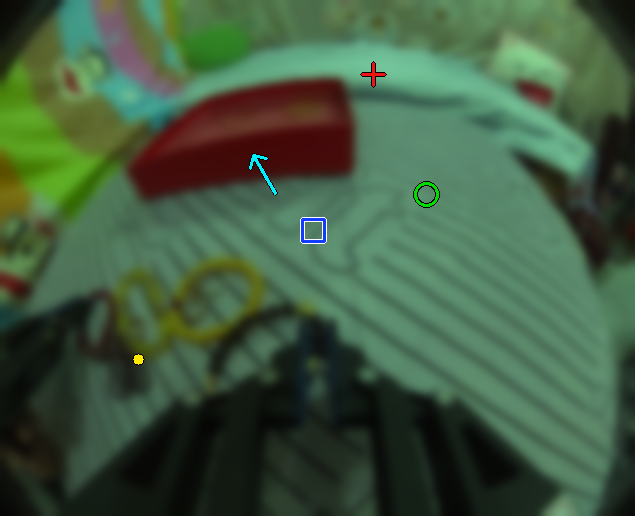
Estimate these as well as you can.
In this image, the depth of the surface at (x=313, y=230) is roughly 174 mm.
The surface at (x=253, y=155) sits 196 mm from the camera.
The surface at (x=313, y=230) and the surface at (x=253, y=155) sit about 90 mm from each other.
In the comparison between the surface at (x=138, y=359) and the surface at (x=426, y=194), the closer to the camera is the surface at (x=138, y=359).
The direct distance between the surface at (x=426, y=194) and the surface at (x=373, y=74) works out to 400 mm.
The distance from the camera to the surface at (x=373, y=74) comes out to 406 mm.
